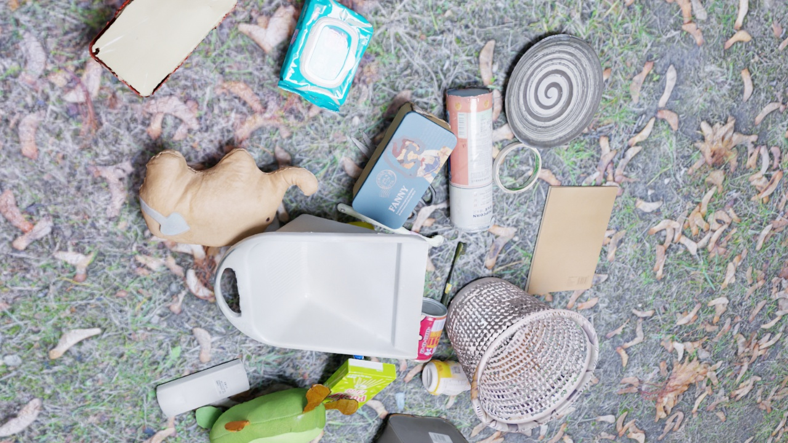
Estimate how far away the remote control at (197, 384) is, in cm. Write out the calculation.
Edges: (158, 403), (246, 373)
Real size parallel to the image plane ≈ 14.7 cm
Size in the image = √((246 - 158)² + (403 - 373)²) = 93 px
Focal length ≈ 560 px
Depth = focal length · real size / size in the image = 560 · 14.7 / 93 = 88.5 cm
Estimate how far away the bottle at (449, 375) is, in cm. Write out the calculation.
Edges: (422, 380), (468, 380)
Real size parallel to the image plane ≈ 8.5 cm
Size in the image = 468 - 422 = 46 px
Depth = focal length · real size / size in the image = 560 · 8.5 / 46 = 103.5 cm
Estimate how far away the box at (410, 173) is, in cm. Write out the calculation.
Edges: (433, 115), (370, 218)
Real size parallel to the image plane ≈ 17.5 cm
Size in the image = √((433 - 370)² + (218 - 115)²) = 121 px
Depth = focal length · real size / size in the image = 560 · 17.5 / 121 = 81.0 cm
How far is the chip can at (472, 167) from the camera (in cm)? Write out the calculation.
Edges: (469, 87), (469, 232)
Real size parallel to the image plane ≈ 22.1 cm
Size in the image = 232 - 87 = 145 px
Depth = focal length · real size / size in the image = 560 · 22.1 / 145 = 85.4 cm
